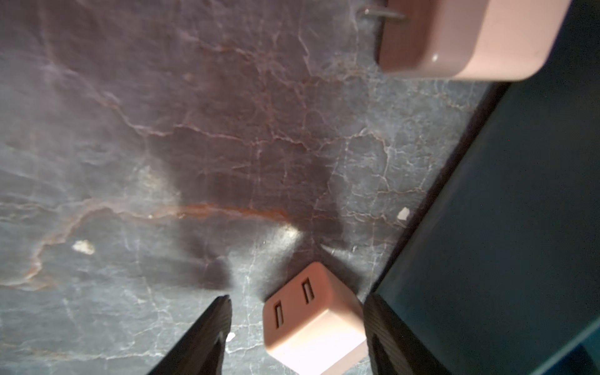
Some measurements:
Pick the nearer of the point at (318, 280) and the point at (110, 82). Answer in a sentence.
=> Comparing how far the point at (318, 280) and the point at (110, 82) are from the camera, the nearer is the point at (110, 82).
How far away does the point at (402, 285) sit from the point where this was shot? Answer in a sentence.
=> The distance from the camera to the point at (402, 285) comes out to 4.3 inches.
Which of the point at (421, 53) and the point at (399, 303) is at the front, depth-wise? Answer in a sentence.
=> Between the point at (421, 53) and the point at (399, 303), the one that comes first in depth is the point at (421, 53).
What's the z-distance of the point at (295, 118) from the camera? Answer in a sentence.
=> In camera coordinates, the point at (295, 118) has a depth of 3.2 inches.
